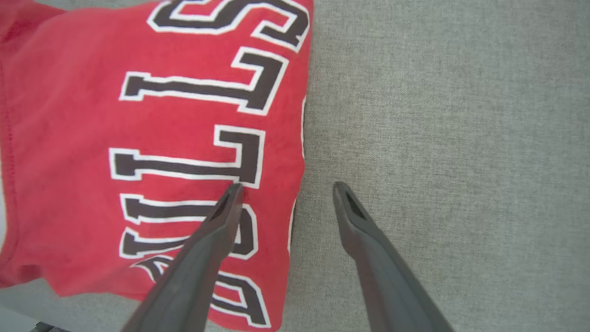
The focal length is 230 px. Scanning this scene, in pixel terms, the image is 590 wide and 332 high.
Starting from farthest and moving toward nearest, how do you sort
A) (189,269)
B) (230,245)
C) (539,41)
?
(539,41)
(230,245)
(189,269)

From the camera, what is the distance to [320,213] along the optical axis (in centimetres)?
12.3

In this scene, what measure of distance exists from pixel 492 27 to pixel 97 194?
0.711ft

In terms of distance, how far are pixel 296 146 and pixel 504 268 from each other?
12.5cm

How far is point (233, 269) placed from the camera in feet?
0.34

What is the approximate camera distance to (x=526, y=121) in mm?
110

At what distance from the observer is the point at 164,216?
0.10 m

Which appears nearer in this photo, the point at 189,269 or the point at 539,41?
the point at 189,269

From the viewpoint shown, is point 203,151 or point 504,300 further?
point 504,300

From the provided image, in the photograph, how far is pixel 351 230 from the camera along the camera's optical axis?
3.23 inches

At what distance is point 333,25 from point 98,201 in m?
0.15

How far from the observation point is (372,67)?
0.390ft

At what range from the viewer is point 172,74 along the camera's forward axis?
0.289 ft

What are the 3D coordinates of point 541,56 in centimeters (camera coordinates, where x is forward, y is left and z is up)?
(11.0, -13.1, 6.7)

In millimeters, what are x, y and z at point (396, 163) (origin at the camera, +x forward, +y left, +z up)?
(117, -53, 11)

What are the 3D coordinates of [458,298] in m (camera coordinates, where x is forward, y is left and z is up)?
(0.116, -0.087, -0.061)

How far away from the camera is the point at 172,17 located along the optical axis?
8.8cm

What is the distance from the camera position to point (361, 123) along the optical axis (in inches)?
4.68

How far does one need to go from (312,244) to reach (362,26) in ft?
0.40

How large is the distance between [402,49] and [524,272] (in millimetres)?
134

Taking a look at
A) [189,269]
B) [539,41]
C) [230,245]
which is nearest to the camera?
[189,269]

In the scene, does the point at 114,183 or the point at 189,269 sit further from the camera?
the point at 114,183
